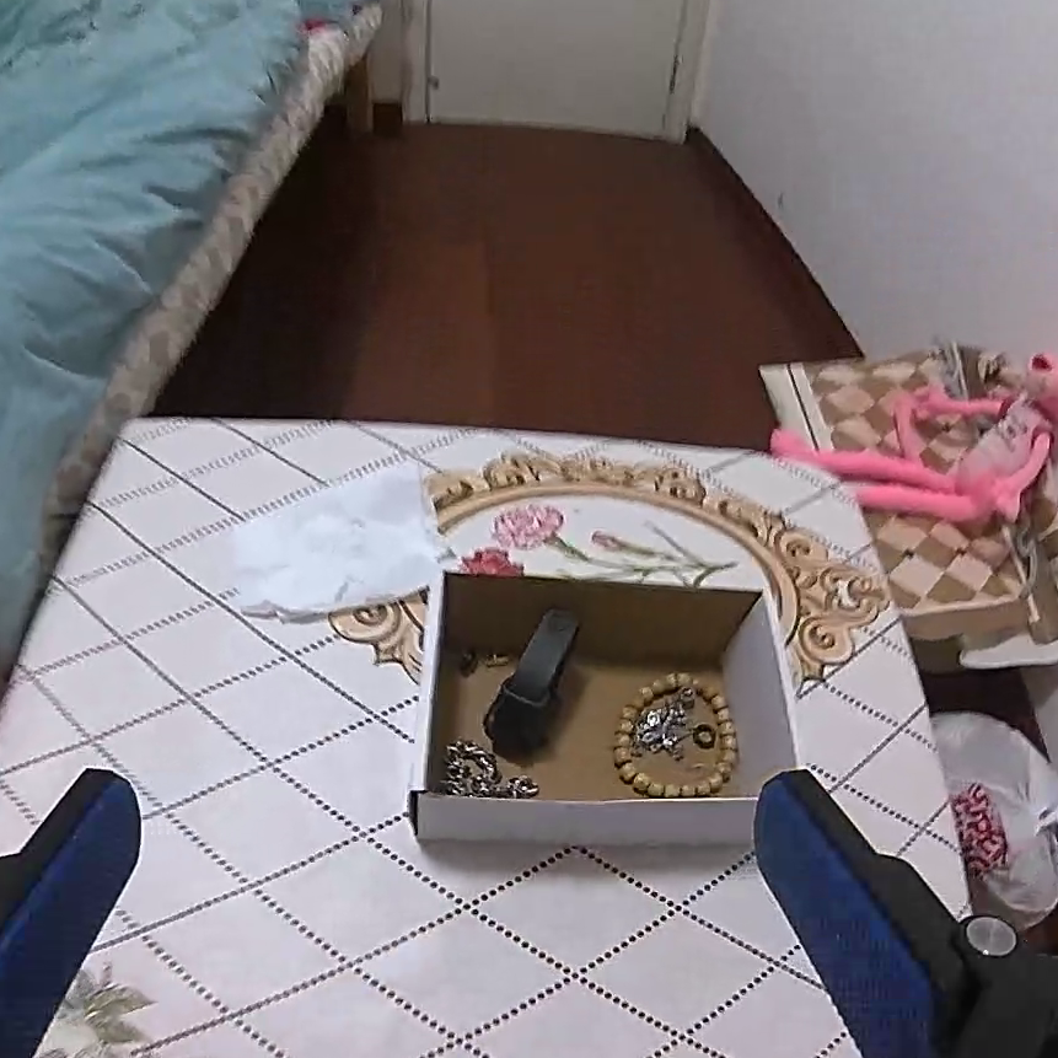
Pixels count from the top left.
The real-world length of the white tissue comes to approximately 0.130 metres.
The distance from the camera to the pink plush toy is 0.734 metres.
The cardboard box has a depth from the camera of 0.402 metres.
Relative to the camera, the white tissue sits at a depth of 0.463 metres.
